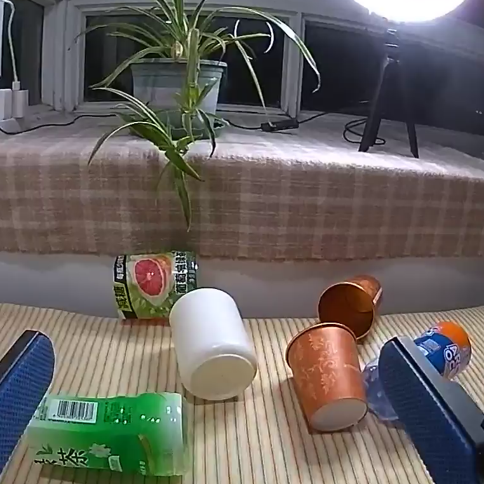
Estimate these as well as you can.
> In a mirror-image copy of this photo, is the white cup at (216, 358) to the left or right of the green bottle at (139, 433)?
Left.
> If someone at the camera is told to take the leftmost of the two, which do they pick, the white cup at (216, 358) or the green bottle at (139, 433)?
The green bottle.
> With a dark bar growing down from the image's top, would the orange cup at (322, 358) stay uncovered longer than the green bottle at (139, 433)?
No.
